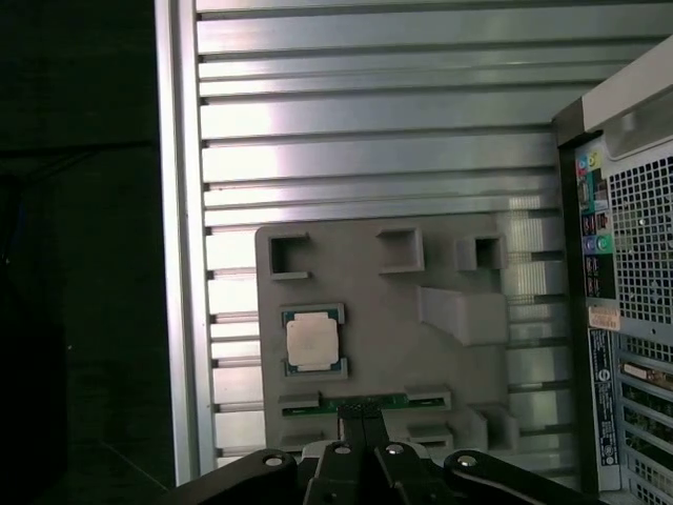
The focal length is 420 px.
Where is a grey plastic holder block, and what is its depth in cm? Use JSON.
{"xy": [477, 251], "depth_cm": 36.9}
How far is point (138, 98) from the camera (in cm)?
121.8
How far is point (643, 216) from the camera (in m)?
0.294
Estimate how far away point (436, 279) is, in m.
0.374
